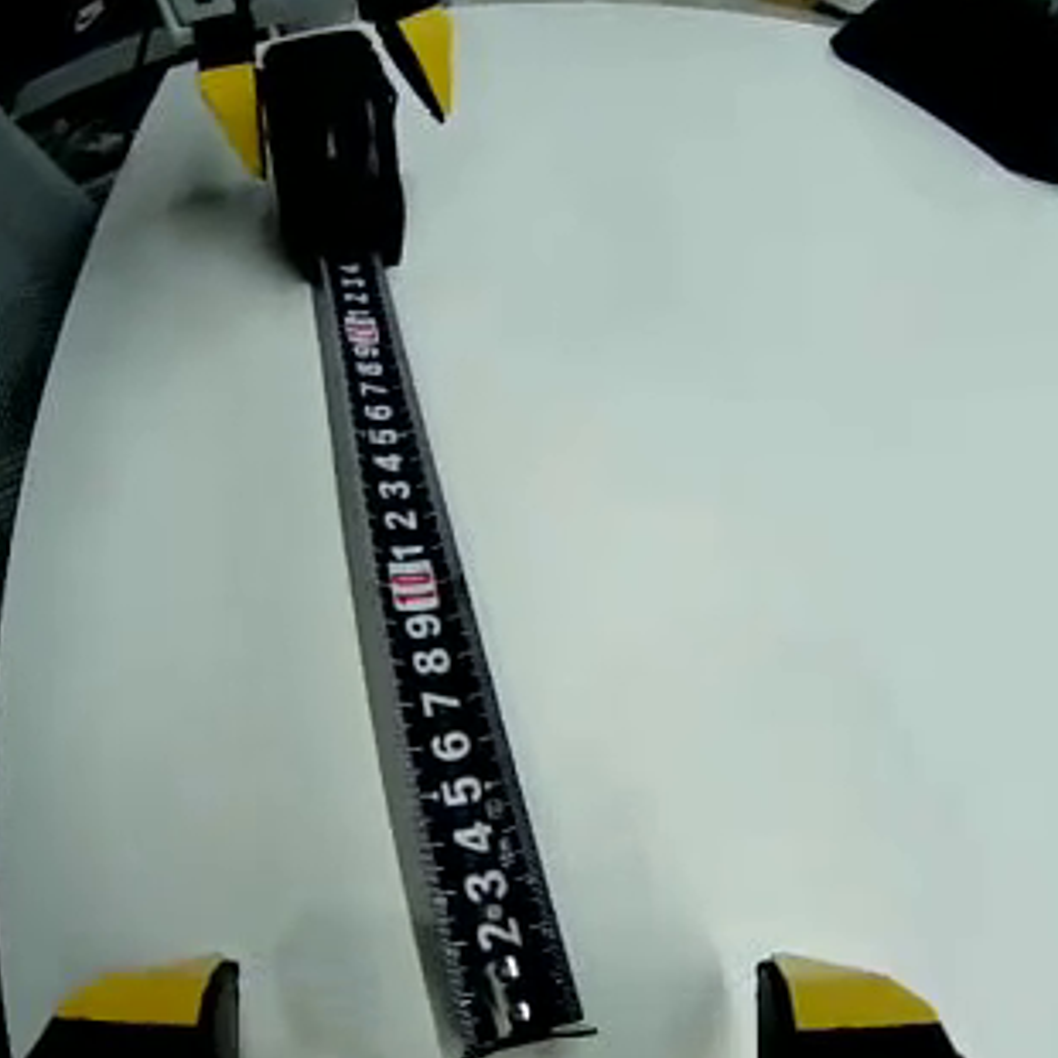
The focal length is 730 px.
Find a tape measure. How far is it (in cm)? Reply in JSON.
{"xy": [472, 868], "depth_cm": 14.0}
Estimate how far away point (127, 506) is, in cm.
20.1
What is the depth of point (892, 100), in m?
0.38
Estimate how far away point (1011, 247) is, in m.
0.28
